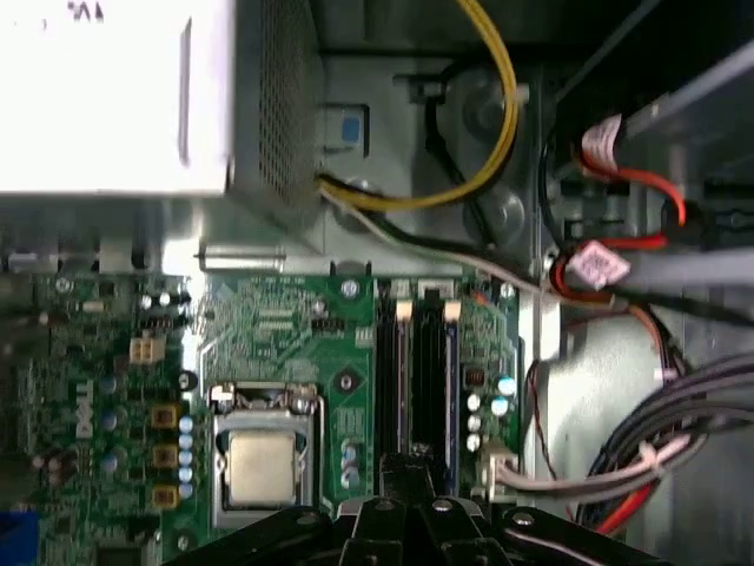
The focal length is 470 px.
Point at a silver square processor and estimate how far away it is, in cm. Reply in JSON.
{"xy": [260, 476], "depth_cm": 21.1}
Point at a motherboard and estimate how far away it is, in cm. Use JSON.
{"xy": [179, 409], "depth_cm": 21.3}
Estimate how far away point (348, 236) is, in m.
0.228
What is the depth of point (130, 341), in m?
0.216
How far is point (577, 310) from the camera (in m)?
0.231
